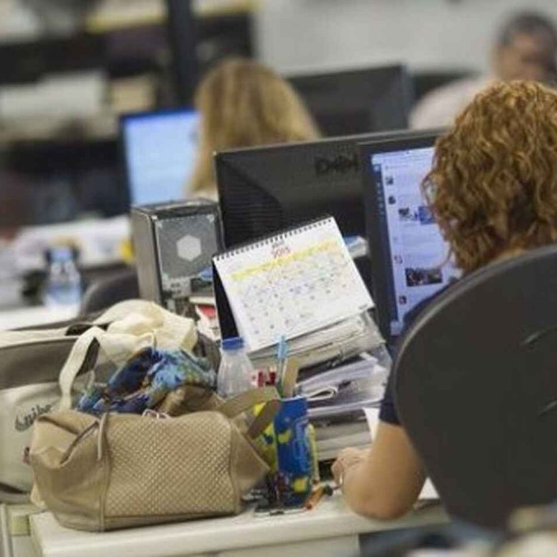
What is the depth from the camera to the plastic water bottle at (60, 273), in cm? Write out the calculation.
Edge pixels: (63, 245), (61, 306)
Physical size across the view ≈ 17.0 cm
Apparent size = √((63 - 61)² + (306 - 245)²) = 61 px
Focal length ≈ 3090 px
Depth = focal length · physical size / apparent size = 3090 · 17.0 / 61 = 861.1 cm
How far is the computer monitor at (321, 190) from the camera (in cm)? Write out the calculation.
Edge pixels: (216, 155), (433, 135)
Physical size across the view ≈ 39.5 cm
Apparent size = √((433 - 216)² + (155 - 135)²) = 218 px
Depth = focal length · physical size / apparent size = 3090 · 39.5 / 218 = 559.9 cm
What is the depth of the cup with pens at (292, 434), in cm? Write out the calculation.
Edge pixels: (281, 339), (296, 507)
Physical size across the view ≈ 25.6 cm
Apparent size = √((296 - 281)² + (507 - 339)²) = 169 px
Depth = focal length · physical size / apparent size = 3090 · 25.6 / 169 = 468.1 cm
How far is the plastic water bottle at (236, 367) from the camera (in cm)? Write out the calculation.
Edge pixels: (233, 337), (237, 395)
Physical size across the view ≈ 9.3 cm
Apparent size = √((237 - 233)² + (395 - 337)²) = 58 px
Depth = focal length · physical size / apparent size = 3090 · 9.3 / 58 = 495.5 cm
